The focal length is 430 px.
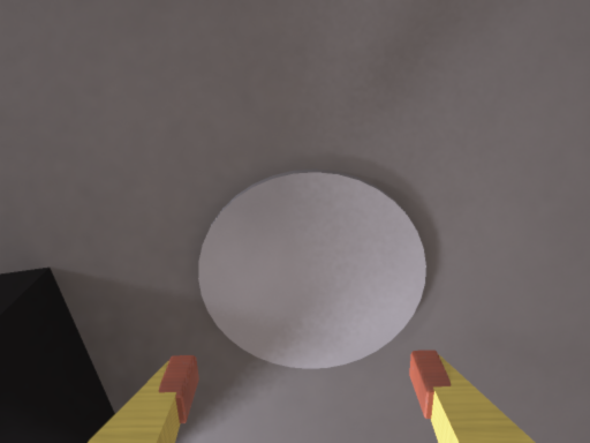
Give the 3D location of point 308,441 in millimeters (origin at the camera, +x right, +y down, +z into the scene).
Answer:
(7, 114, 225)

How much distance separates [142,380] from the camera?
0.209 meters

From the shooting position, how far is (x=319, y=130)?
15.9 cm

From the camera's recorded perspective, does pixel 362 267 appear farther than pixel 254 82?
Yes

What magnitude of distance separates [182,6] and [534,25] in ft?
0.384

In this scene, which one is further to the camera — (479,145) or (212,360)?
(212,360)

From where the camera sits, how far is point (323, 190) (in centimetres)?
16.4

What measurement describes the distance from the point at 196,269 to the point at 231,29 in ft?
0.312

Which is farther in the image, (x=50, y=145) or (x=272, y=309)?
(x=272, y=309)

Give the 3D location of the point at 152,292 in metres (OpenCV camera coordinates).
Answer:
(-0.062, 0.031, 0.188)

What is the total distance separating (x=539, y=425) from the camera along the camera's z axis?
219 millimetres

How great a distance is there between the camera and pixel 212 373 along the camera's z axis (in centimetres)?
20.7

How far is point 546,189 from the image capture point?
16.8 cm

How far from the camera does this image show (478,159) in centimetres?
16.3

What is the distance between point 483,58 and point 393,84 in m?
0.031

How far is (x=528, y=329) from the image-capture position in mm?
195
